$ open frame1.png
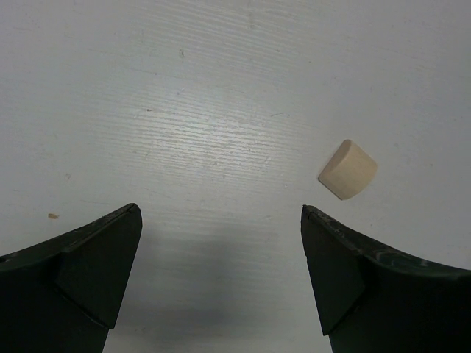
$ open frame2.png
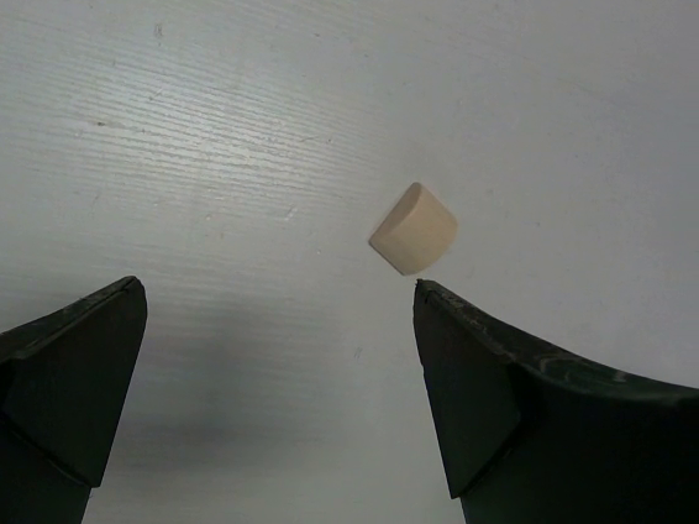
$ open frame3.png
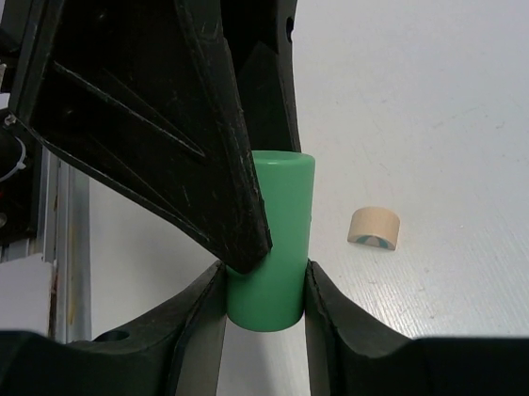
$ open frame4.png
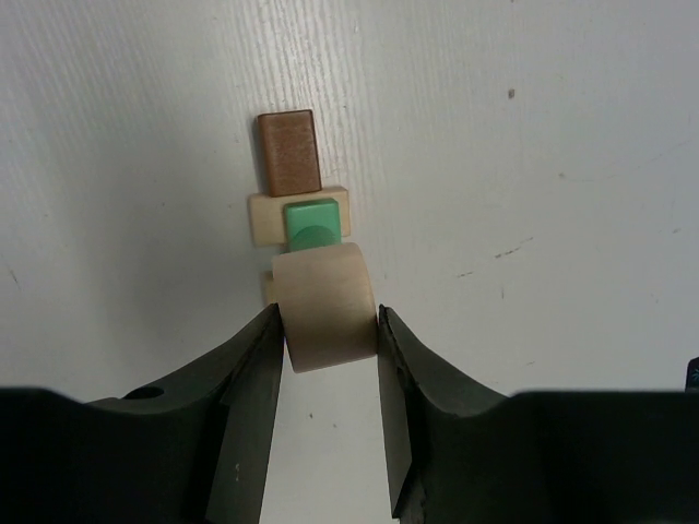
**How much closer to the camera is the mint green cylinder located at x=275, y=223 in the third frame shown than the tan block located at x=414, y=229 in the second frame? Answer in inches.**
5.2 in

